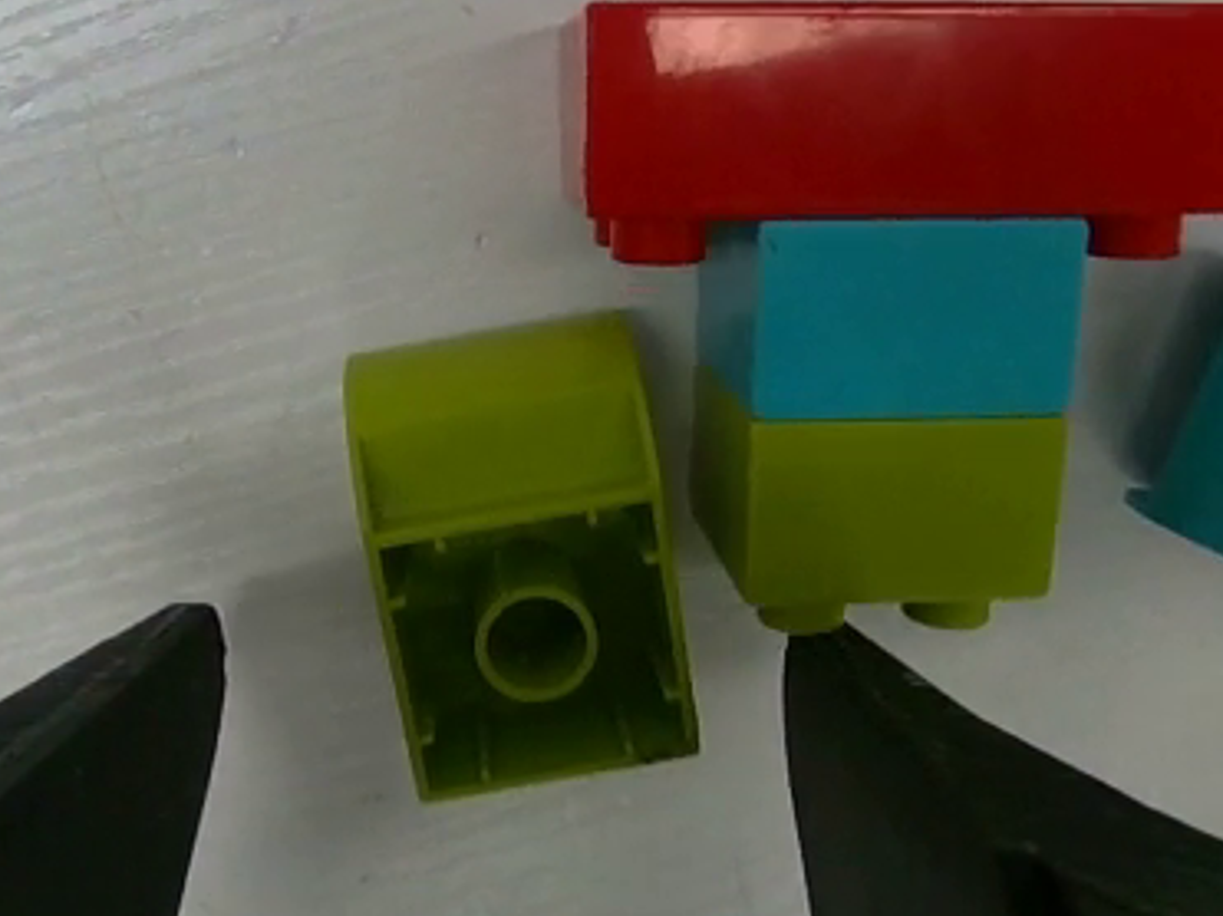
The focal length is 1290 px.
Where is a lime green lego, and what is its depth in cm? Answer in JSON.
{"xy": [499, 446], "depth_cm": 12.9}
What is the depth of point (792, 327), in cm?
11.6
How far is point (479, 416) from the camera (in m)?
0.13
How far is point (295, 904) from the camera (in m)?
0.16
